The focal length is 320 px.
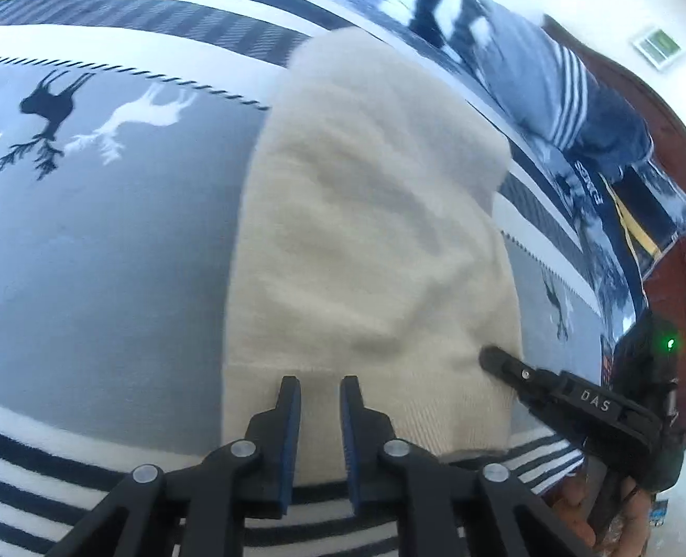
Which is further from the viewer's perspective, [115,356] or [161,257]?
[161,257]

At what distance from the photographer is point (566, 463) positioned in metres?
0.301

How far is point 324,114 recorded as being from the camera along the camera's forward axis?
6.76 inches

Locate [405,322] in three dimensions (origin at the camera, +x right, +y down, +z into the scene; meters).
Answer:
(0.034, 0.024, 0.172)

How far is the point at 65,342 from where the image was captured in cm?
9.4

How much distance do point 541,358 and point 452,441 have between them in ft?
0.761

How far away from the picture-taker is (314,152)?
0.539 ft

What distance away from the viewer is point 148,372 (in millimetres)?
112

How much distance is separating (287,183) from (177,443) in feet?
0.430

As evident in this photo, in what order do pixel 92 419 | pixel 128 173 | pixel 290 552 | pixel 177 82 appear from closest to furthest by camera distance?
1. pixel 92 419
2. pixel 290 552
3. pixel 128 173
4. pixel 177 82

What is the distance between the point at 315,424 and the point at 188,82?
9.12 inches

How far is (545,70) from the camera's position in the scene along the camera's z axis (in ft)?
1.648

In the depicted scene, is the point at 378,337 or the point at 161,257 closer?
the point at 161,257

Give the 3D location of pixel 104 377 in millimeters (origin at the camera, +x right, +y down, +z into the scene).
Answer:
(-97, 39, 100)

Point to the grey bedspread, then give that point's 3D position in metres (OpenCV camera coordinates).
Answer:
(64, 276), at (-0.121, -0.004, 0.102)

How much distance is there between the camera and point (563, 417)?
168mm

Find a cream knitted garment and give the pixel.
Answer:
[368, 244]

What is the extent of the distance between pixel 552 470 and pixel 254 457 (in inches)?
15.50

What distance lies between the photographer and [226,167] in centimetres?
17.0
